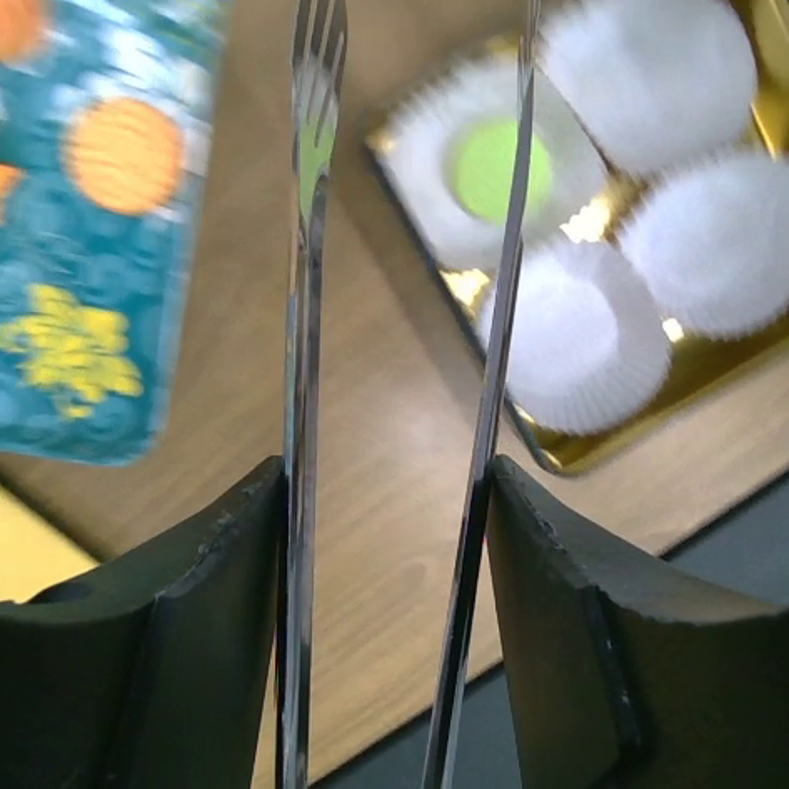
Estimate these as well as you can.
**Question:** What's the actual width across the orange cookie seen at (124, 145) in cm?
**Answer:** Probably around 4.7 cm.

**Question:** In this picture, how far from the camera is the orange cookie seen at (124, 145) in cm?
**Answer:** That's 27.6 cm.

